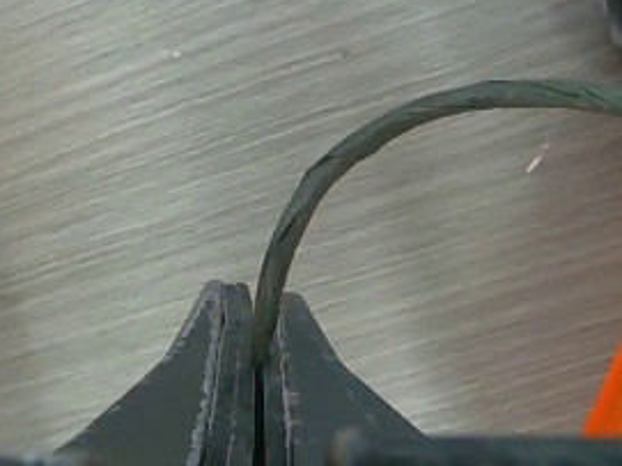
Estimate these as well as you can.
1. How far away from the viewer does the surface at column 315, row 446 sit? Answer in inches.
~3.2 inches
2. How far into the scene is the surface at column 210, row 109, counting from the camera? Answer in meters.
~0.433 meters
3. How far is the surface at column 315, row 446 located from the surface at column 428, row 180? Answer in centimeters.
~34.0 centimeters
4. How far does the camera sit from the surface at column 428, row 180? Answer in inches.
~16.4 inches
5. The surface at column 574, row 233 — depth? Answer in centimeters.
~40.5 centimeters
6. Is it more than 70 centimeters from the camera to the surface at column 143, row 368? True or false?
false
